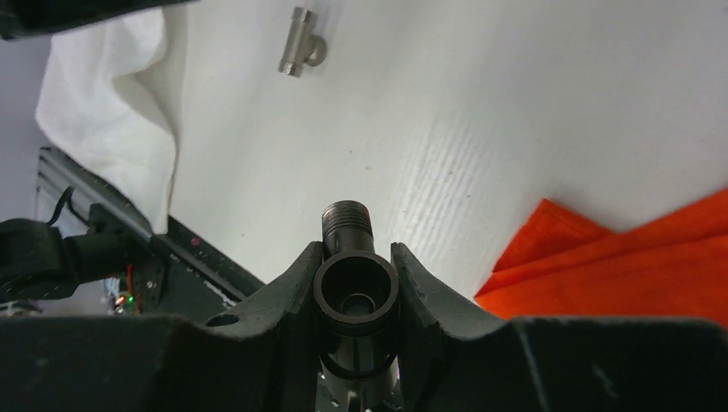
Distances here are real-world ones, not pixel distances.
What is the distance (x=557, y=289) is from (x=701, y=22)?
0.521 ft

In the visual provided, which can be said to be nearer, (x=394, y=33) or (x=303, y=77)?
(x=394, y=33)

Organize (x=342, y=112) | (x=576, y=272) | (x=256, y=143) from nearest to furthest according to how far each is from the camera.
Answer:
(x=576, y=272) → (x=342, y=112) → (x=256, y=143)

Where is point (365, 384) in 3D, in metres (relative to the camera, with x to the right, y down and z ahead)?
(0.001, 0.055, 0.114)

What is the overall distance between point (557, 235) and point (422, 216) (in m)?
0.09

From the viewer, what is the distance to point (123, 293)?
50.9cm

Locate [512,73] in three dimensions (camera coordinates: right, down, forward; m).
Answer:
(0.098, -0.088, 0.242)

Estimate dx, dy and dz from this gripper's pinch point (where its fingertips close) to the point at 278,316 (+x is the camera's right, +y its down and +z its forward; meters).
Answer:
(-0.015, 0.005, -0.075)

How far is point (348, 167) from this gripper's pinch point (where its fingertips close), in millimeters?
172

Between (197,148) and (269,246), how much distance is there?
150mm

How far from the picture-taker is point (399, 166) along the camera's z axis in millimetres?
289

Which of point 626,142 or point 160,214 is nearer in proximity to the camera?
point 626,142

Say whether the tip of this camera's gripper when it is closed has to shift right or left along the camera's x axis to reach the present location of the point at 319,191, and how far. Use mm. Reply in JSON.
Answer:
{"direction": "left", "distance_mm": 36}

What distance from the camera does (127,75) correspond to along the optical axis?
1.319 ft

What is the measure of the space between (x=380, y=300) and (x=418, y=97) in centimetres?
19.5

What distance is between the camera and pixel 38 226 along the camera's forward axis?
0.41m

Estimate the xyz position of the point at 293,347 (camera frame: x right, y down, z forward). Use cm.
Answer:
(-1.3, 2.6, 6.8)

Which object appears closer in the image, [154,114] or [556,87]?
[556,87]

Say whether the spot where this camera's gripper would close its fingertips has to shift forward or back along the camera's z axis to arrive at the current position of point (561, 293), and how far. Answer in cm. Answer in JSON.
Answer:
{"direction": "forward", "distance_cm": 6.3}

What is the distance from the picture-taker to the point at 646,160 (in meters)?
0.21

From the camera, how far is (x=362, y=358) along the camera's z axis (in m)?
0.11

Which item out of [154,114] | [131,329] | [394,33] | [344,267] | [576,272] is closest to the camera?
[131,329]

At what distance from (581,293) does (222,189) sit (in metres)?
0.34

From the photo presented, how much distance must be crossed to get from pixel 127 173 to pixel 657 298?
0.56 metres

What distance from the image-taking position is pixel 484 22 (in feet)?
0.81

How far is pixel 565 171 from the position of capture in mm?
230

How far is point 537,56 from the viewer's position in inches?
9.17
